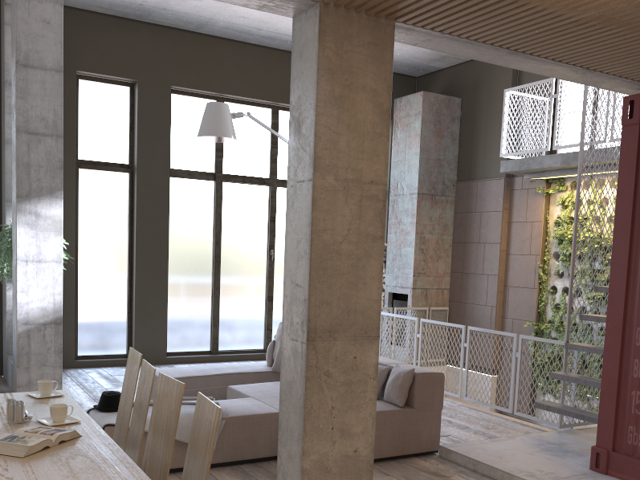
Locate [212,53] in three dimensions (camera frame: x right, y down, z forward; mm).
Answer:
(-1665, -2864, 11380)

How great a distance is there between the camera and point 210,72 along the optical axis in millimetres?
11363

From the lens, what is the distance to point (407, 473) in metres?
5.80

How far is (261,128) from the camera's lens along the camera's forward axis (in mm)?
12004

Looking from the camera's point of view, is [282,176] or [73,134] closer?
[73,134]

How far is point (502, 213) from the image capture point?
36.5 ft

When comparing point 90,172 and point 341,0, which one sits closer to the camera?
point 341,0

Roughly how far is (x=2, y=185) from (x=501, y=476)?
7.37 m

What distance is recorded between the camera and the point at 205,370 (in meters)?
7.97

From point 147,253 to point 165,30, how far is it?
131 inches

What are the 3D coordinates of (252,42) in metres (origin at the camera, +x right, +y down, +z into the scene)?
(-1.07, -3.10, 11.69)

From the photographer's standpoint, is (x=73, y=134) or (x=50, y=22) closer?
(x=50, y=22)

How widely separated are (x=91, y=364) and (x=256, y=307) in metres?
2.88

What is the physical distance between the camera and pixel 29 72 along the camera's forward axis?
820 centimetres

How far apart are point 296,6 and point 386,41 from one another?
1.88ft

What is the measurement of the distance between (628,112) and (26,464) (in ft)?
16.6

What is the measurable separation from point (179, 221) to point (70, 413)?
767cm

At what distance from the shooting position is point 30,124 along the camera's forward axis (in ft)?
26.9

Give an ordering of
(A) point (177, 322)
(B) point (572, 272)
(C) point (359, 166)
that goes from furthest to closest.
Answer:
(A) point (177, 322)
(B) point (572, 272)
(C) point (359, 166)

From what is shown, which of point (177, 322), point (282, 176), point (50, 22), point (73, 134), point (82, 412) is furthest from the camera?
point (282, 176)

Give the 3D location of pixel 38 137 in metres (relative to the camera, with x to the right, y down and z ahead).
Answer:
(-3.18, -1.14, 8.23)

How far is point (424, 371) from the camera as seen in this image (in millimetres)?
6394

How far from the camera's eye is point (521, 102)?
1037 centimetres
